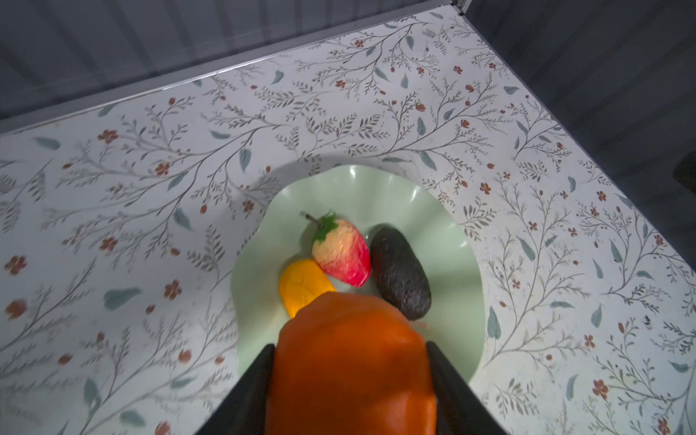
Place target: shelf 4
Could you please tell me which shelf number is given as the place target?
Shelf 4
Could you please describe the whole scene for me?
A pale green dish with a wavy edge sits on a white surface printed with branches, leaves and small flowers. It holds a red and pale strawberry, a dark avocado-like item and a yellow-orange item. A large orange object is close to the camera between dark gripper fingers, and grey ridged panels stand behind the table.
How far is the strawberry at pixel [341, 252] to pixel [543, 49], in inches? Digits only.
21.2
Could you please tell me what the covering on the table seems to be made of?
It seems to be made of printed fabric or a similar thin, flexible sheet.
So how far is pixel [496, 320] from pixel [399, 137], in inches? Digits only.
9.9
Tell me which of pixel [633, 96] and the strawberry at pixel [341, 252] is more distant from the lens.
pixel [633, 96]
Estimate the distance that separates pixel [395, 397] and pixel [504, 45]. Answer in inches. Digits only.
25.8
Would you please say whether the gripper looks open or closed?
Closed around an orange object
